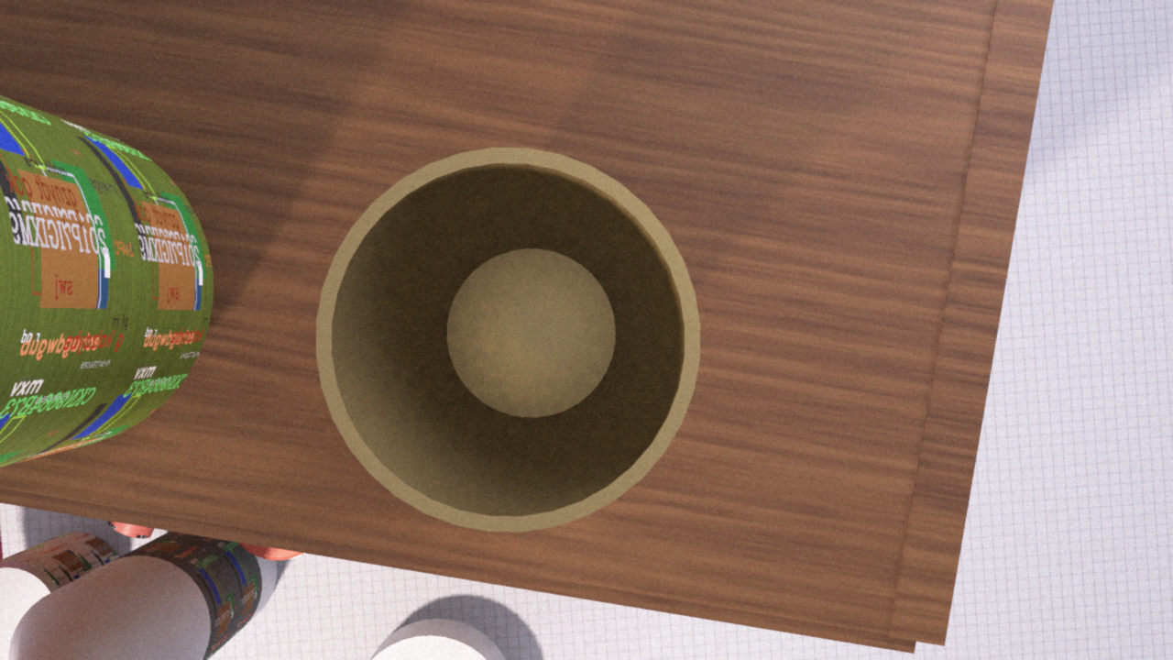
(1) Checking: how far is the cup at column 508, row 339 from my camera right now, in mm?
Solution: 314
(2) Point column 835, row 335 and point column 86, row 652: which one is nearer to the camera?
Solution: point column 835, row 335
(3) Give the depth of point column 741, row 555 relative to the camera. I need it in mm.
Solution: 318
